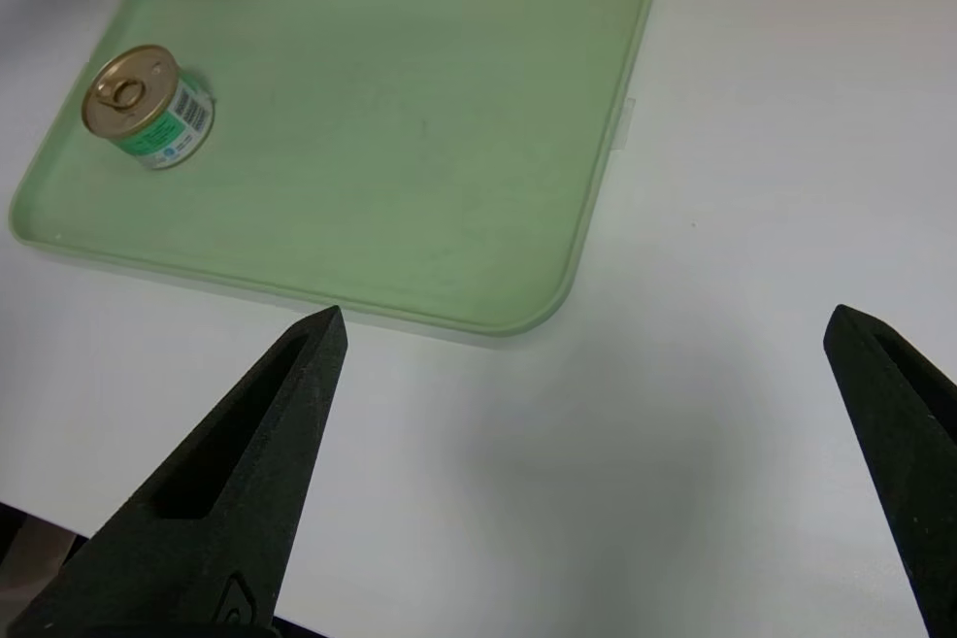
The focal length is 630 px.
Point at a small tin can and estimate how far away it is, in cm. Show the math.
Position in the image: (147, 108)
Opposite edges: (104, 66), (191, 153)
Size in pixels = sqrt((191 - 104)**2 + (153 - 66)**2) = 123 px
Real size ~ 7.5 cm
Depth = focal length * real size / size in pixels = 630 * 7.5 / 123 = 38.4 cm
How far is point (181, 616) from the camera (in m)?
0.06
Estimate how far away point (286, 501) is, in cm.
8.8
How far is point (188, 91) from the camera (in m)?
0.37
